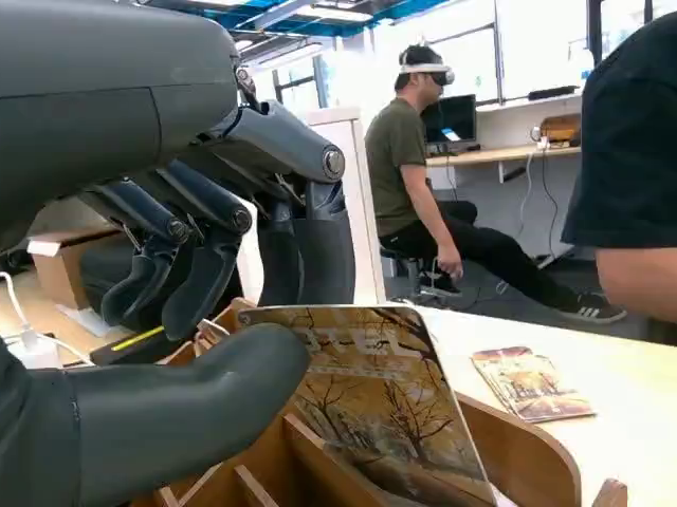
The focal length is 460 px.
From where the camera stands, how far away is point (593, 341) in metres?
0.42

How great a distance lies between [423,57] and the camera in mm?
1775

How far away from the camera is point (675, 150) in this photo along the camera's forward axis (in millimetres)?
469

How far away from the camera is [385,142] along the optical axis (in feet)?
5.74

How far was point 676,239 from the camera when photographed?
47.3 centimetres

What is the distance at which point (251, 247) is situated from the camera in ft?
1.39

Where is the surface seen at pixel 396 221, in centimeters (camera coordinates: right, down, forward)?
(22.5, -12.9, 183.1)

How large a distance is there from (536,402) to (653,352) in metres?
0.13

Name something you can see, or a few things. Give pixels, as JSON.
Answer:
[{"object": "card", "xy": [378, 407]}]

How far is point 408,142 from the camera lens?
1723 millimetres

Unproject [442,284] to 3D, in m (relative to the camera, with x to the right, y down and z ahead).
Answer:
(0.440, 0.133, 1.974)

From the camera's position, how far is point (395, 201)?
5.931ft
